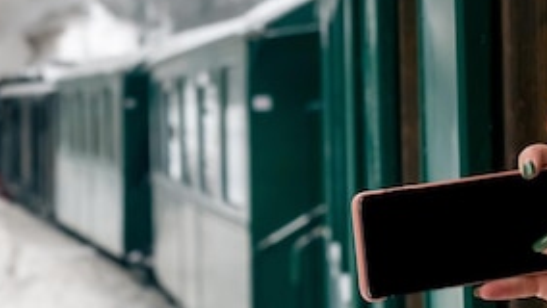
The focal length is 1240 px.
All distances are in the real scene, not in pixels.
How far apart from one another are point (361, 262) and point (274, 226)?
675cm

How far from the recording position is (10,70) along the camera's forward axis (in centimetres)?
3125

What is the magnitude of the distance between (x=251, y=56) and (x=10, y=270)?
869cm

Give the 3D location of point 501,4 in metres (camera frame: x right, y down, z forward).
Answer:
(0.34, -0.23, 1.92)

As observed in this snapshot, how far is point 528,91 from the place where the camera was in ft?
6.19

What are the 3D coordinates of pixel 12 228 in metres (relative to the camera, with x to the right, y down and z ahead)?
(-4.39, 1.24, 20.63)

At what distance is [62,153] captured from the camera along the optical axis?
63.8ft

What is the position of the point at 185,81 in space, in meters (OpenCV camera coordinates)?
(-0.71, -0.59, 10.10)

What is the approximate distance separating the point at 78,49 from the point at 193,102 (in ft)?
85.4

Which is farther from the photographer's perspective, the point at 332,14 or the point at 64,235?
the point at 64,235

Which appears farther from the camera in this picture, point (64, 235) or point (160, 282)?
point (64, 235)

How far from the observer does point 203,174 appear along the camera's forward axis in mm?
9646

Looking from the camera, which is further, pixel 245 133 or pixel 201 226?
pixel 201 226

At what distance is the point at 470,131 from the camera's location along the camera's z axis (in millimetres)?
1906

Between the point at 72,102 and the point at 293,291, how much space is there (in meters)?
10.8

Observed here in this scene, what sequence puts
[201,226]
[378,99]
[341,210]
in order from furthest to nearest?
[201,226] > [341,210] > [378,99]

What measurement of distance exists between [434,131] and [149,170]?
1183 centimetres

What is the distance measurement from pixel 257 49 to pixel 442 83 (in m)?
5.67

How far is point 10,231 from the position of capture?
784 inches

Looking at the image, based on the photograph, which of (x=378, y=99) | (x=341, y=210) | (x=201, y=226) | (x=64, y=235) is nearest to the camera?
(x=378, y=99)

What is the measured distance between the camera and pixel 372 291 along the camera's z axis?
123 cm

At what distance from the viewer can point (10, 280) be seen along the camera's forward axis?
14.7 m

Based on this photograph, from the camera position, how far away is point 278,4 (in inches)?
317
